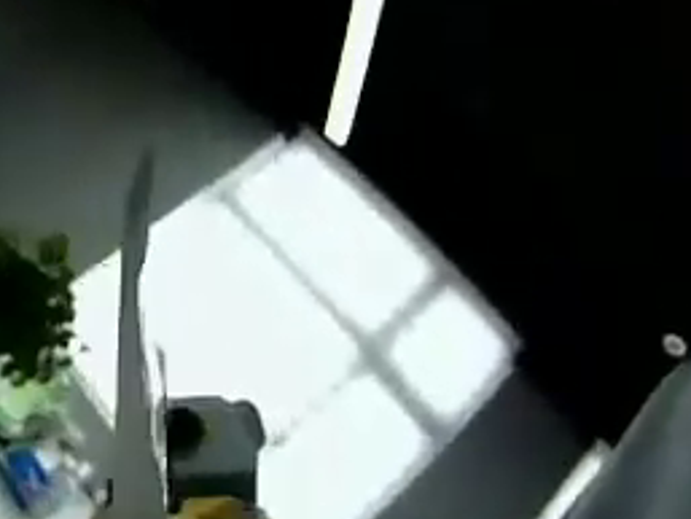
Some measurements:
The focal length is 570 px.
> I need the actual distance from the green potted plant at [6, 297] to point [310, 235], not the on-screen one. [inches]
79 in.
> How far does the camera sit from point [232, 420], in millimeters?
283 mm.
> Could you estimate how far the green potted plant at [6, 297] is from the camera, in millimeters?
1043 mm.
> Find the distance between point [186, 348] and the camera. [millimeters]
2575 mm.
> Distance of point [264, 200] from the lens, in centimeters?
299 cm.
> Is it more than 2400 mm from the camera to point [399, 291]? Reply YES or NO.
YES.
